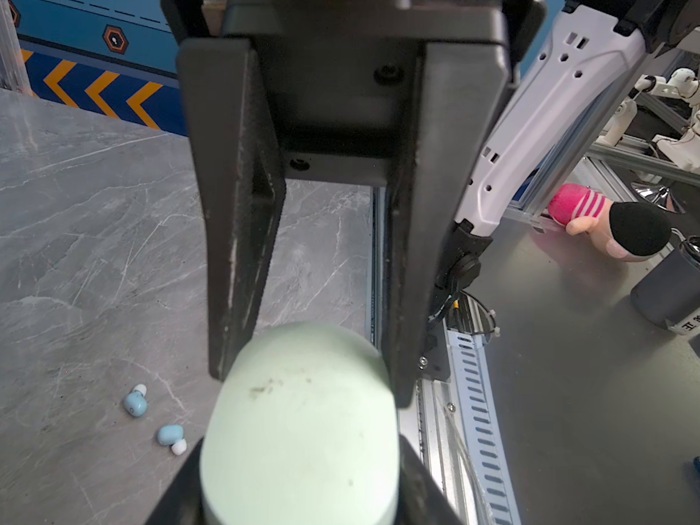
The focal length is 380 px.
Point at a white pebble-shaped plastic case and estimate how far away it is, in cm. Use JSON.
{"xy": [302, 436], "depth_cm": 7.6}
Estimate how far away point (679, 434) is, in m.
0.447
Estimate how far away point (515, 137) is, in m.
0.353
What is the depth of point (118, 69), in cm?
71.2
